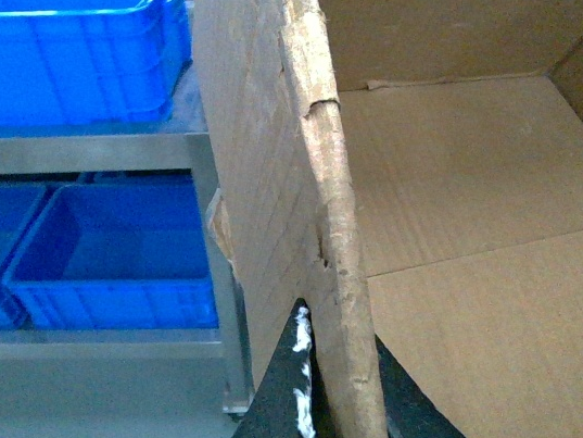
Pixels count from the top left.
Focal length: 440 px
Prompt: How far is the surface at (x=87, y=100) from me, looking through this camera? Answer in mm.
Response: 576 millimeters

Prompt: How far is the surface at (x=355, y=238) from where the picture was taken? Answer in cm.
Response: 6.8 centimeters

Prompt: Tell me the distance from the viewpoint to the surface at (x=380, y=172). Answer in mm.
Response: 315 millimeters

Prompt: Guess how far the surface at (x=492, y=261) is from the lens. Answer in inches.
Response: 11.6 inches

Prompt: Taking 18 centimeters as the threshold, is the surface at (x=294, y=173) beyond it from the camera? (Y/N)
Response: N

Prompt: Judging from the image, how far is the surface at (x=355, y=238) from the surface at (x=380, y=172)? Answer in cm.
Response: 25.6 centimeters

